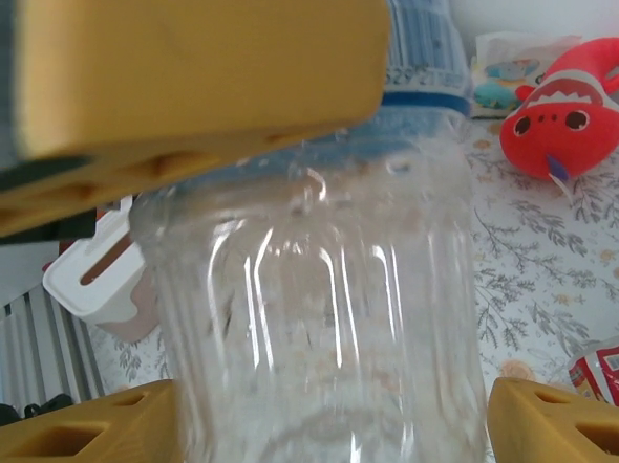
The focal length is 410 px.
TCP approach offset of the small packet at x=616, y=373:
176 mm
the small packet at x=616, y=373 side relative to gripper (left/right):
right
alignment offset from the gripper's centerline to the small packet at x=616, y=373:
right 219 mm, down 157 mm
